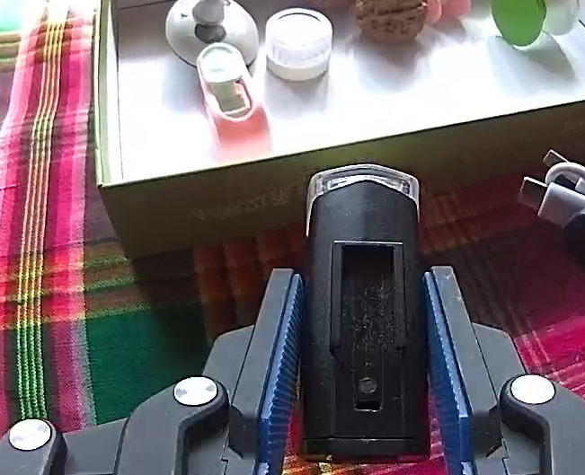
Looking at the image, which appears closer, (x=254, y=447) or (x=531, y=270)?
(x=254, y=447)

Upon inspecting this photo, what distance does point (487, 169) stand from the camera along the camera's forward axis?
0.604 ft

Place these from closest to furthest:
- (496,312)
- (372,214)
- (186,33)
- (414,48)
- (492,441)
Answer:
(492,441), (372,214), (496,312), (186,33), (414,48)

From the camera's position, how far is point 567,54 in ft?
0.769

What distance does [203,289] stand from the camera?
0.169 m

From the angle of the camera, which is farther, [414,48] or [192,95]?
[414,48]

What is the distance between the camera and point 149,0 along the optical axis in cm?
24.8

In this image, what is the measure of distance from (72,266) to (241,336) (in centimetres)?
9.4

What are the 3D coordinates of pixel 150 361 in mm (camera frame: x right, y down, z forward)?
(-41, 37, 156)

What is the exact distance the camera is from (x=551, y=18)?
0.741ft

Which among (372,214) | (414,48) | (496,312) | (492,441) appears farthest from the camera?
(414,48)

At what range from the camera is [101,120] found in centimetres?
16.1

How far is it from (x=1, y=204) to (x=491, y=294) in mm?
173

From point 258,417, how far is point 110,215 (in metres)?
0.090

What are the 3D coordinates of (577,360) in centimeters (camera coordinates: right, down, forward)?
(8.6, 4.1, 15.3)

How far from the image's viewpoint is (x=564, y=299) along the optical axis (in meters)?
0.164

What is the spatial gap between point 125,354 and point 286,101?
11.4 cm

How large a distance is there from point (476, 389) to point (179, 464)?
0.046 meters

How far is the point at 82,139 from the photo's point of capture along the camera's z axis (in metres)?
0.202

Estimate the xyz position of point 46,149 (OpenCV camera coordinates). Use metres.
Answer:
(-0.096, -0.031, 0.199)

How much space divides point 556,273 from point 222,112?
0.405 ft

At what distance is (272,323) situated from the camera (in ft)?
0.337

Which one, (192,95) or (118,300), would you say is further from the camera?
(192,95)
